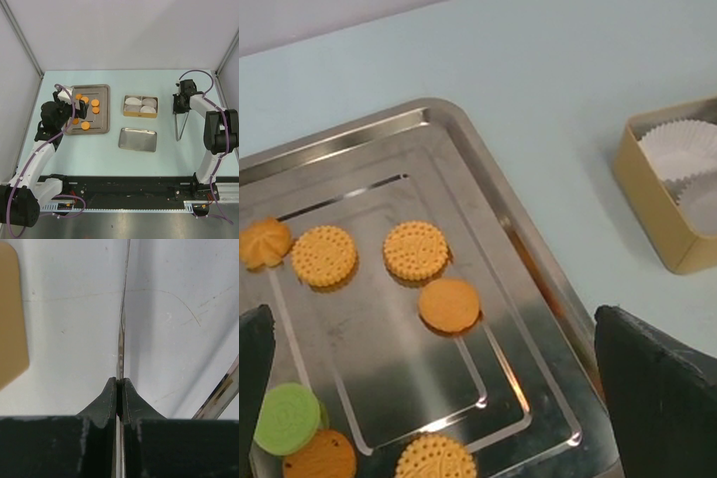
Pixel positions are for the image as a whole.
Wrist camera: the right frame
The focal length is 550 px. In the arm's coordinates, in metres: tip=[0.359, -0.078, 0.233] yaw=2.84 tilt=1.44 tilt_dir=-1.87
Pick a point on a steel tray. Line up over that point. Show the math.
Steel tray: pixel (448, 113)
Where the gripper would land: (456, 475)
Error right in the picture ≈ 0.000 m
Error up in the picture ≈ 0.292 m
Picture right, in the arm's axes = (cos(yaw), sin(yaw)) = (cos(2.84), sin(2.84)) = (-0.955, 0.297)
Picture up, in the arm's axes = (-sin(yaw), cos(yaw)) = (-0.297, -0.955)
Move = error right · picture right + error up · picture up = 0.000 · (-0.955, 0.297) + 0.292 · (-0.297, -0.955) = (-0.087, -0.279) m
Goal = tip + move = (0.359, -0.078) + (-0.087, -0.279) = (0.272, -0.357) m
Length of the move = √((-0.087)² + (-0.279)²) = 0.292 m
Lined up before the move (within 0.02 m)? 0.292 ≥ 0.02, so no
